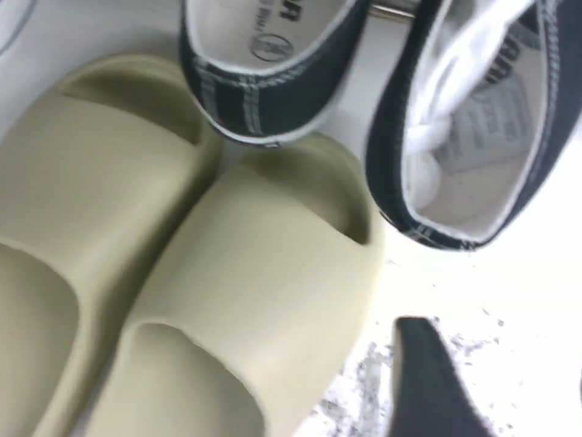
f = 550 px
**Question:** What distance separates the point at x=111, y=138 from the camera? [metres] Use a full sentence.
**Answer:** The point at x=111, y=138 is at a depth of 0.265 m.

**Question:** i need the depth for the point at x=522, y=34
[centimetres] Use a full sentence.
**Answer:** The point at x=522, y=34 sits 17.4 cm from the camera.

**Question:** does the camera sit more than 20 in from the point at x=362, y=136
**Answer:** no

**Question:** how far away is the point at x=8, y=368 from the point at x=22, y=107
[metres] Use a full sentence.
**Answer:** The segment joining the point at x=22, y=107 and the point at x=8, y=368 has a length of 0.148 m.

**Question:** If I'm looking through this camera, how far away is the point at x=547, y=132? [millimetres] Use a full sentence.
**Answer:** The point at x=547, y=132 appears at a camera distance of 176 mm.

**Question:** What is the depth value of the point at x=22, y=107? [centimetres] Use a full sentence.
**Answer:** The estimated depth of the point at x=22, y=107 from the camera is 32.4 cm.

